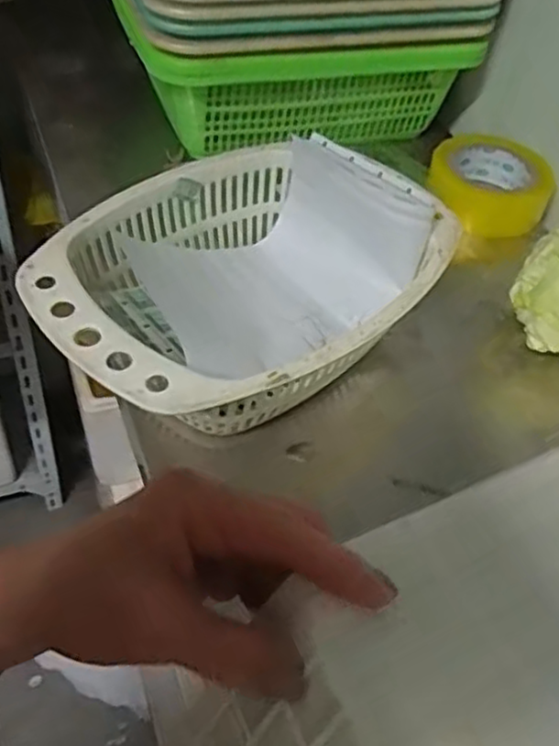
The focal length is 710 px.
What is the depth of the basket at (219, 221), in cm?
53.5
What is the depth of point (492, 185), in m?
0.70
